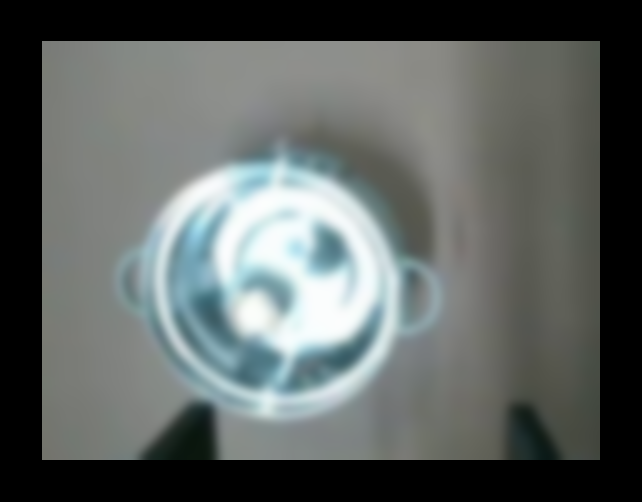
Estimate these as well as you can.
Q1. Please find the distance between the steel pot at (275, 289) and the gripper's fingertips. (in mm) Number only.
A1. 287

